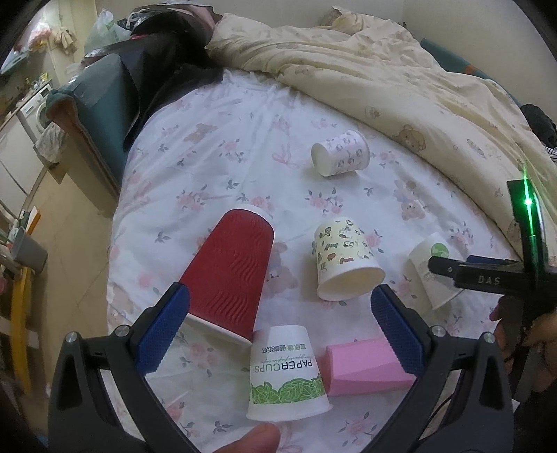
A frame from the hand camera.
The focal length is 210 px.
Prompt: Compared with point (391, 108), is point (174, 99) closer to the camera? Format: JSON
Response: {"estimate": false}

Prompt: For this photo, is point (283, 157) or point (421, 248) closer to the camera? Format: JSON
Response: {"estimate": "point (421, 248)"}

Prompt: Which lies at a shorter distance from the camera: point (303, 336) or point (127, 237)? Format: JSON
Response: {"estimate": "point (303, 336)"}

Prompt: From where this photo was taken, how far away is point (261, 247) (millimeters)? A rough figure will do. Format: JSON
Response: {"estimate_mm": 207}

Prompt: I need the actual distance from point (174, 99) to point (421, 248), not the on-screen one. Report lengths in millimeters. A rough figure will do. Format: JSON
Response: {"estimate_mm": 591}

